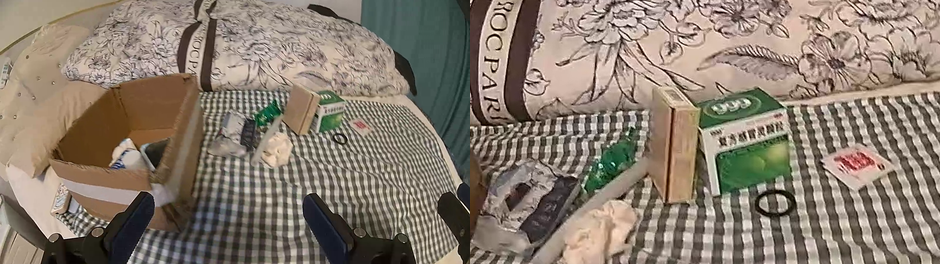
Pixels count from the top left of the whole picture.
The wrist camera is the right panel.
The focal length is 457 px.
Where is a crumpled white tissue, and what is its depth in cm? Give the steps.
Location: (600, 233)
Endpoints: (580, 216), (615, 256)
Size in the image = √((615 - 580)² + (256 - 216)²) = 53 px
True size ≈ 4.9 cm
Depth = focal length × true size / size in the image = 457 × 4.9 / 53 = 42.3 cm
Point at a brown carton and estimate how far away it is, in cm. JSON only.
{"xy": [672, 145], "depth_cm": 43.8}
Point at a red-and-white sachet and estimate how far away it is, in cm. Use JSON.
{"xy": [855, 164], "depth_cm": 46.5}
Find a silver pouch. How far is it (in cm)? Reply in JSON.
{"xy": [525, 204], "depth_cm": 45.7}
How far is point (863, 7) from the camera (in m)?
0.60
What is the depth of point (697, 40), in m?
0.60
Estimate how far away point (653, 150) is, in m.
0.49
